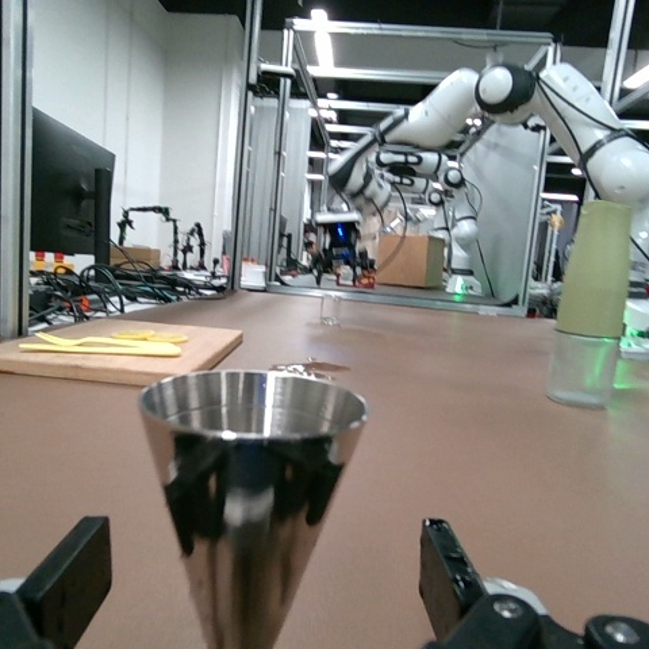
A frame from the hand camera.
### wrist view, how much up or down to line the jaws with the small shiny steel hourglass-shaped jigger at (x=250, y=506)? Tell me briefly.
Estimate: 2.4 centimeters up.

